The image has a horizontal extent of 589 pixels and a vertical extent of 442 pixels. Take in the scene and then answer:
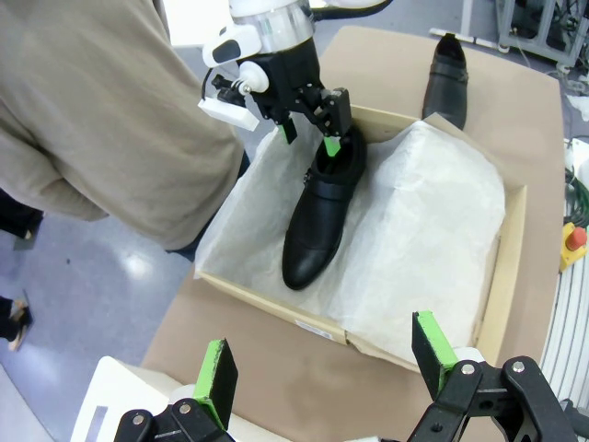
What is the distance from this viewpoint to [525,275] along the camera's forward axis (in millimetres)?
444

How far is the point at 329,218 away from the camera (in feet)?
1.600

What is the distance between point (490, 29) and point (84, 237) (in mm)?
3301

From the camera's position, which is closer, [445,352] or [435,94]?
[445,352]

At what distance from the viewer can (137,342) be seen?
1568 mm

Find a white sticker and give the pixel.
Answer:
(313,329)

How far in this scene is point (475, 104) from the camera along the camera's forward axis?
0.602 m

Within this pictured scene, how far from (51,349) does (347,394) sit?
2.130 m

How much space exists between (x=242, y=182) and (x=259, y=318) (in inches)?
8.28

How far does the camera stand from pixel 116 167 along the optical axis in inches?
19.62

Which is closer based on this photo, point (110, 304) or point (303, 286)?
point (303, 286)

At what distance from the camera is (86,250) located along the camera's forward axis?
6.183 ft

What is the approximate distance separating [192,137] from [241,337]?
0.374 metres

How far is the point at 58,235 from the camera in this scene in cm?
201.2

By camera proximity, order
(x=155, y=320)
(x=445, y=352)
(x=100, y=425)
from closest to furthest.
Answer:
(x=445, y=352) < (x=100, y=425) < (x=155, y=320)

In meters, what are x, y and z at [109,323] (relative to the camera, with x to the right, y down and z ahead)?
(-1.059, 0.552, 1.645)

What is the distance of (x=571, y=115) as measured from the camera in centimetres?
148.2

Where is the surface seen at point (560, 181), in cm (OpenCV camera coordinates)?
(50.6, -8.5, 49.2)
